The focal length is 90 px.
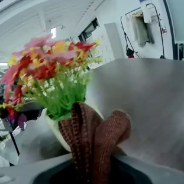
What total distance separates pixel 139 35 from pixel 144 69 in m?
1.799

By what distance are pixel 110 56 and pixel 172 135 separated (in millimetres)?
3287

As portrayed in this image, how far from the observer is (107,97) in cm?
29.5

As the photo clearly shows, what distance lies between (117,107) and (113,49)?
2.999m

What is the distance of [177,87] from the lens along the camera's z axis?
0.667 ft

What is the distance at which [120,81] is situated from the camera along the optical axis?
369 mm

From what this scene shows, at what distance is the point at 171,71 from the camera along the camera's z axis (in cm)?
29.1

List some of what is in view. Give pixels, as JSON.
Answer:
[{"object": "flower pot", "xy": [57, 129]}, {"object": "brown knitted cloth", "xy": [92, 132]}]

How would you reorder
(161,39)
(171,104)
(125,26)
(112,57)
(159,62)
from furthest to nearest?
(112,57) > (125,26) > (161,39) > (159,62) > (171,104)

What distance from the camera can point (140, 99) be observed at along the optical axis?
221 millimetres

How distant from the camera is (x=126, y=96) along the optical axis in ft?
0.847

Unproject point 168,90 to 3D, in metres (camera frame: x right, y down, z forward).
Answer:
(0.212, -0.011, 0.206)

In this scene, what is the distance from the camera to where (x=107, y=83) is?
0.394 meters

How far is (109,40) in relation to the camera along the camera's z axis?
266.2cm

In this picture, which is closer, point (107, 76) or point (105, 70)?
point (107, 76)

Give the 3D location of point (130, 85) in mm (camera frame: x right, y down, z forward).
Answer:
(137, -26, 309)

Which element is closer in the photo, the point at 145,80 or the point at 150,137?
the point at 150,137

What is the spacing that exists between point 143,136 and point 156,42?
242.7 cm
